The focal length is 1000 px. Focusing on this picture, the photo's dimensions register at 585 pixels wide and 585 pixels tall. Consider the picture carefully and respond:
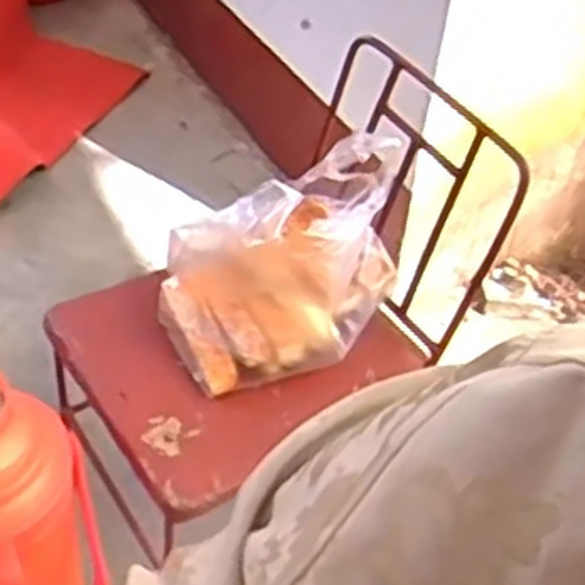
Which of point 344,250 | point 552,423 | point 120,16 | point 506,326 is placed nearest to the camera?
point 552,423

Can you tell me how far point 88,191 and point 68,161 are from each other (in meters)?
0.062

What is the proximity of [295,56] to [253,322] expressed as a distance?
69.9cm

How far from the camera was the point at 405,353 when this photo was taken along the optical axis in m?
0.966

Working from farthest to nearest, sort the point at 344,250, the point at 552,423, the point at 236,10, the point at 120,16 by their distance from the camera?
the point at 120,16 → the point at 236,10 → the point at 344,250 → the point at 552,423

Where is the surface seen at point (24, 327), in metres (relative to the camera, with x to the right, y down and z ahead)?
(-0.354, 0.047, 1.316)

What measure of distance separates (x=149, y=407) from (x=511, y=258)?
0.789 metres

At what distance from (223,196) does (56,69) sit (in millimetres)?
415

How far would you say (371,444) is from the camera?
27.3 cm

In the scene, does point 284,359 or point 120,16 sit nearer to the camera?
point 284,359

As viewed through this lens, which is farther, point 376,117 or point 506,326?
point 506,326

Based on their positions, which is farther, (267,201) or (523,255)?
(523,255)

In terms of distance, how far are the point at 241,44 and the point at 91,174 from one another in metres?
0.345

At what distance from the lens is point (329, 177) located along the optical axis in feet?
3.286

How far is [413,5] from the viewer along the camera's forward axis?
48.38 inches

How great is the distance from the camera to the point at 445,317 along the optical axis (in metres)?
1.474

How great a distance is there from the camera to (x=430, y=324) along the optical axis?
153.1 centimetres

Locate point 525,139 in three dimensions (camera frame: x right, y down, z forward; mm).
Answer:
(323, -214, 1404)

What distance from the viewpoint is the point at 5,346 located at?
1.289 metres

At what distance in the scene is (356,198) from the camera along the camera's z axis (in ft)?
3.206

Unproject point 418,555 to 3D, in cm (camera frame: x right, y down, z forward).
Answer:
(2.8, 5.8, 22.6)

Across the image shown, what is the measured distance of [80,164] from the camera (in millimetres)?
1537

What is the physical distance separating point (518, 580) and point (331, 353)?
716mm
